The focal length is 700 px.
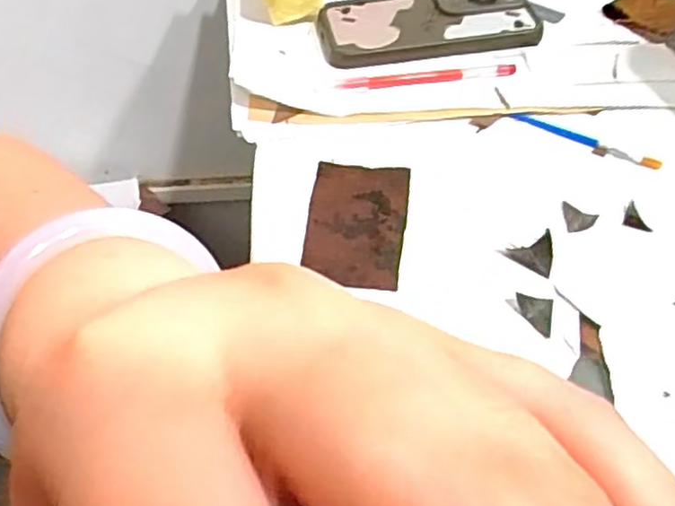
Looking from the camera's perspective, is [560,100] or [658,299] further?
[560,100]

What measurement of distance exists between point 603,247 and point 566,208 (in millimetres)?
34

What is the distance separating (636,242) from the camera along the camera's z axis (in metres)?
0.40

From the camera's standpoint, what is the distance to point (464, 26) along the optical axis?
20.53 inches

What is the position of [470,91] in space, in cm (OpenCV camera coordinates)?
(9.2, -11.2, 48.6)

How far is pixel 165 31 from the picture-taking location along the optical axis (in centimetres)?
77.9

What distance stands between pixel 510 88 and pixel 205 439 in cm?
45.1

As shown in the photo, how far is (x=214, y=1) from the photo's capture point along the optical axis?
716mm

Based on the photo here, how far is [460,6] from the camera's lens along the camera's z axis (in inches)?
21.04

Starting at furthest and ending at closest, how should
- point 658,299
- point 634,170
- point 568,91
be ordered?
point 568,91
point 634,170
point 658,299

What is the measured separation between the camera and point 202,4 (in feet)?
2.39

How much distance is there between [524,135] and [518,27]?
10.8cm

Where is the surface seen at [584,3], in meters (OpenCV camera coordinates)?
(0.198, -0.201, 0.569)

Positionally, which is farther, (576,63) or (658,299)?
(576,63)

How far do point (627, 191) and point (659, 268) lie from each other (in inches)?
2.30

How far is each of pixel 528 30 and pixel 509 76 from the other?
4.8 cm

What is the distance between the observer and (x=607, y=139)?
455 mm

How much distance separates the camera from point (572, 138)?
45.2cm

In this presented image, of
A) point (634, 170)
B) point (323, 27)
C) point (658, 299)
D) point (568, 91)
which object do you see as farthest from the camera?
point (323, 27)

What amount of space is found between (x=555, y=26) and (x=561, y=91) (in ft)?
0.28

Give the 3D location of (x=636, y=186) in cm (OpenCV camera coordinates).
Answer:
(17.7, -4.0, 42.6)

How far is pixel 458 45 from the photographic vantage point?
0.51m

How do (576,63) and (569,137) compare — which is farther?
(576,63)
